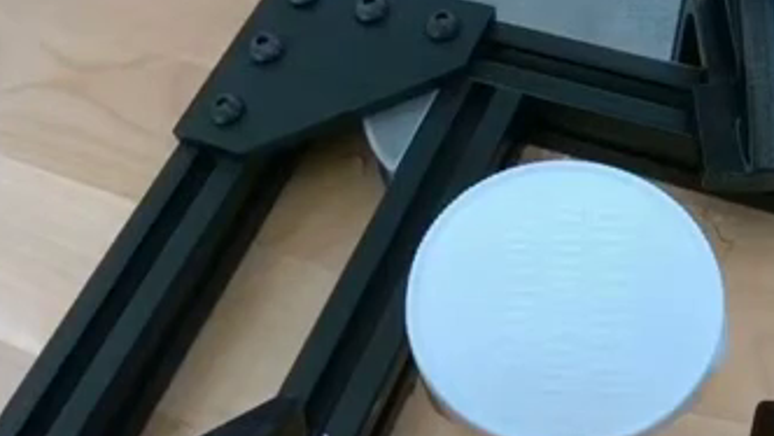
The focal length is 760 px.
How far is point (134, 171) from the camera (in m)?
0.21
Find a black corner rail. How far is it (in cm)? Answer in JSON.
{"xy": [378, 262], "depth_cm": 16.8}
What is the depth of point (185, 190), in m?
0.19
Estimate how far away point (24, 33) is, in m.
0.24
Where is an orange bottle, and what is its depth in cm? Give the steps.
Pixel: (565, 336)
Opposite edges: (433, 221), (679, 414)
Apparent size = sqrt((679 - 433)^2 + (414 - 221)^2) = 313 px
Real size ≈ 4.5 cm
Depth = focal length * real size / apparent size = 760 * 4.5 / 313 = 10.9 cm
